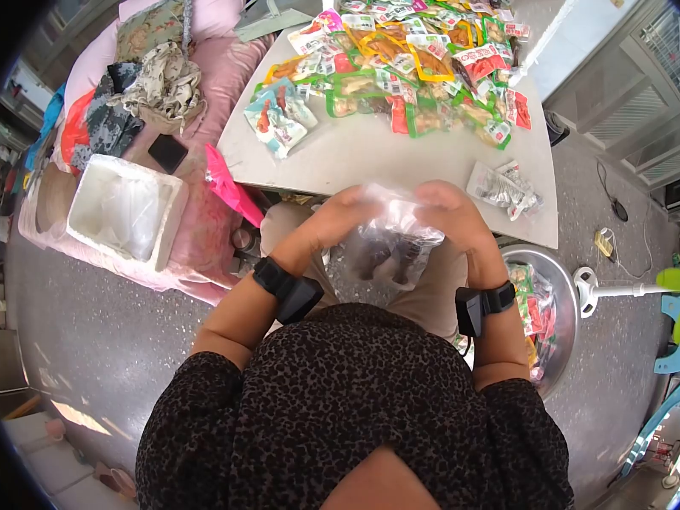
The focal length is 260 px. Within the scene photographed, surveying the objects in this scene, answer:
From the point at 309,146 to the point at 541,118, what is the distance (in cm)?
63.6

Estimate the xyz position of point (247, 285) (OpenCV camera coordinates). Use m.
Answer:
(-0.119, 0.038, 0.320)

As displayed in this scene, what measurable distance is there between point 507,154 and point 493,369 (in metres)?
0.461

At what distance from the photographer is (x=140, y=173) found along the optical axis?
45.6cm

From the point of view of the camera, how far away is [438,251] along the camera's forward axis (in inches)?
19.18

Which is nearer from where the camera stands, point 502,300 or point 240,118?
point 502,300

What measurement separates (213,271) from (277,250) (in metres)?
0.386

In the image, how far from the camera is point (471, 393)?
207mm

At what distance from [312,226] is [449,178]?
30.3 centimetres

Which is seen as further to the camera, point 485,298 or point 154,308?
point 154,308

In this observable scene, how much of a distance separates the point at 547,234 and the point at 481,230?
0.338 m

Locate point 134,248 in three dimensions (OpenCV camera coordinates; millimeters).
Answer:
(-462, -15, 446)

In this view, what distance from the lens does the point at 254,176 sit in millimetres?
477

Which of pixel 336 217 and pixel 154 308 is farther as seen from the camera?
pixel 154 308

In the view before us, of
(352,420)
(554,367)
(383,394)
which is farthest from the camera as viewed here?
(554,367)

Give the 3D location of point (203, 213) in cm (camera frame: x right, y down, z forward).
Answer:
(-33.7, -10.0, 57.0)

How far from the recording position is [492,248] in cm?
28.5

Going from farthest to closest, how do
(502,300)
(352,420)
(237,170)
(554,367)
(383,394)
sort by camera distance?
(554,367), (237,170), (502,300), (383,394), (352,420)

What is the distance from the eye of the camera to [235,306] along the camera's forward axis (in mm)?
306

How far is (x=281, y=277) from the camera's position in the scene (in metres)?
0.327

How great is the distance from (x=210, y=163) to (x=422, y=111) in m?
0.458

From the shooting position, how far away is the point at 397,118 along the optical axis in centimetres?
46.9

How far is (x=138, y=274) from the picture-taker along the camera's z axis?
530mm
